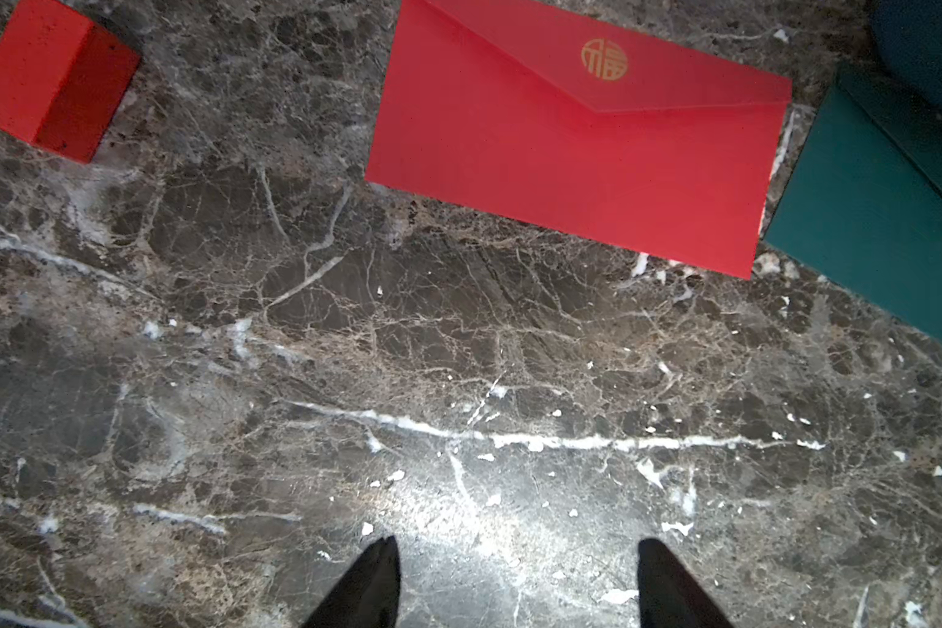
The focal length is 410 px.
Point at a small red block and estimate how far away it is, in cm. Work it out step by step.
Location: (51, 75)
Edge pixels: (24, 141), (87, 17)
Size in pixels = sqrt((87 - 24)^2 + (141 - 17)^2) = 139 px
Physical size ≈ 5.8 cm
Depth = focal length * physical size / size in pixels = 410 * 5.8 / 139 = 17.1 cm
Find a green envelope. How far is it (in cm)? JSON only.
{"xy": [923, 266], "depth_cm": 24.7}
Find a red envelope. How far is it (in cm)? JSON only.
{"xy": [566, 151], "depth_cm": 22.7}
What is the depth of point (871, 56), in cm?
24.1
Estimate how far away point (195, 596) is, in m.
0.21
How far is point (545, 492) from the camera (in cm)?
23.0
